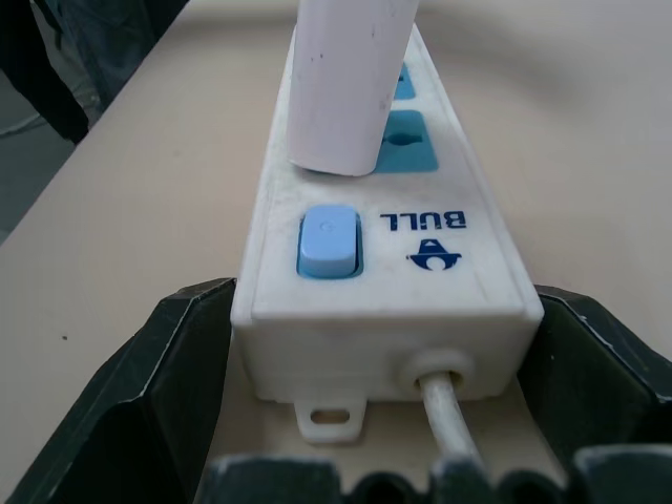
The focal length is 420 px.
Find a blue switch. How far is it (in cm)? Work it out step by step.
Location: (328, 242)
Edge pixels: (299, 242), (357, 242)
Size in pixels = 357 - 299 = 58 px
Real size ~ 1.1 cm
Depth = focal length * real size / size in pixels = 420 * 1.1 / 58 = 8.0 cm
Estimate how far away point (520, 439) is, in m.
0.09
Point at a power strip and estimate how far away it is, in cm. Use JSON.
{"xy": [431, 294], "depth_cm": 7.3}
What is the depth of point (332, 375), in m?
0.08
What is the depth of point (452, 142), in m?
0.10
